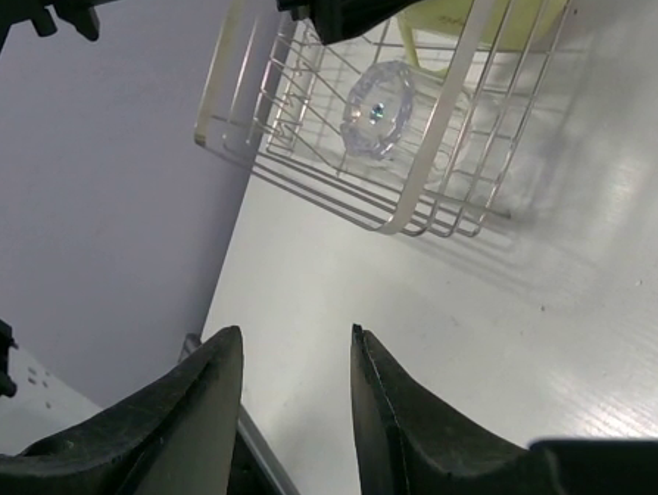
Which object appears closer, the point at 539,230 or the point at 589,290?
the point at 589,290

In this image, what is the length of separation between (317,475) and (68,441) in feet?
1.67

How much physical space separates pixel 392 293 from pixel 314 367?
0.13 m

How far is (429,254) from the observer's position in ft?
1.57

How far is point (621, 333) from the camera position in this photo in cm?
33.4

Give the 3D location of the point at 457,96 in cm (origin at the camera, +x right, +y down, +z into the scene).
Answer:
(7.5, -8.8, 34.4)

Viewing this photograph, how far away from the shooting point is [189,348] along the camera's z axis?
0.86 metres

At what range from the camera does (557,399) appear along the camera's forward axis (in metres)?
0.36

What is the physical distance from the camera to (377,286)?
524mm

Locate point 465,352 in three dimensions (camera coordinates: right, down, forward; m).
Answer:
(0.101, 0.078, 0.427)

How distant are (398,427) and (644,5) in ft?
1.24

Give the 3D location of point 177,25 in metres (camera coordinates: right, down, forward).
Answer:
(-0.188, -0.275, 0.722)

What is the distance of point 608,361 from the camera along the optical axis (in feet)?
1.10

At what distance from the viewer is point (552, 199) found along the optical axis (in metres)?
0.39

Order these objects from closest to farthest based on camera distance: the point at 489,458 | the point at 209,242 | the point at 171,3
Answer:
the point at 489,458
the point at 171,3
the point at 209,242

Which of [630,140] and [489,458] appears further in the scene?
[630,140]

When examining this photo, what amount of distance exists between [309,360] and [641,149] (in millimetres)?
365

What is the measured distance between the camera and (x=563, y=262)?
1.226ft

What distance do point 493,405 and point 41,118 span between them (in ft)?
1.97

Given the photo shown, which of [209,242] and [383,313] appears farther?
[209,242]

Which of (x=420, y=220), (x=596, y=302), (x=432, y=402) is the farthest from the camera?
(x=420, y=220)

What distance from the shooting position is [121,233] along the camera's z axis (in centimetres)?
77.4

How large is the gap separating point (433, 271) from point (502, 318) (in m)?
0.08
